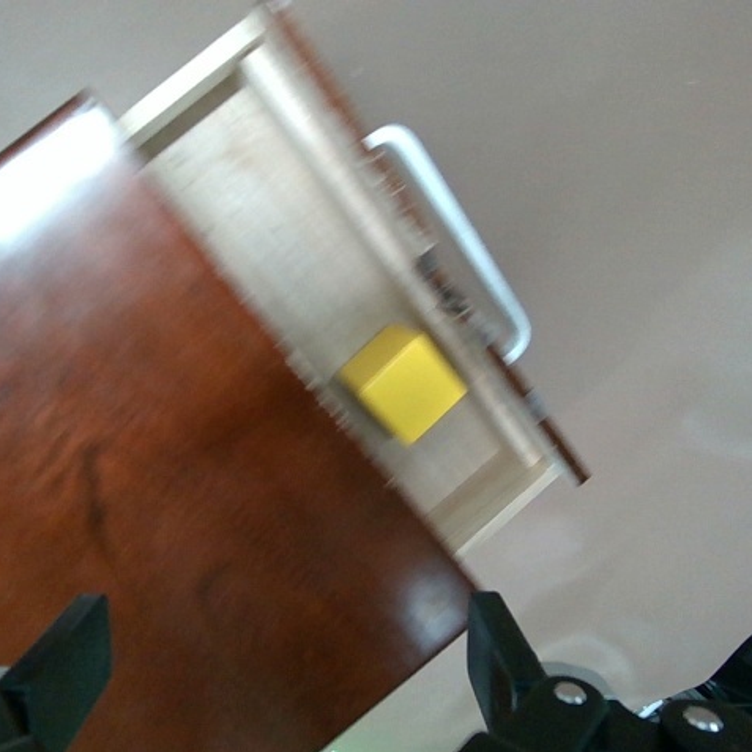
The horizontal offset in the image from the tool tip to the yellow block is 2.0in to the right.
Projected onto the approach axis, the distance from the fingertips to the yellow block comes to 7.7in.
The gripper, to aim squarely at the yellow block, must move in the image up.
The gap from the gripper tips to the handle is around 11.1in.
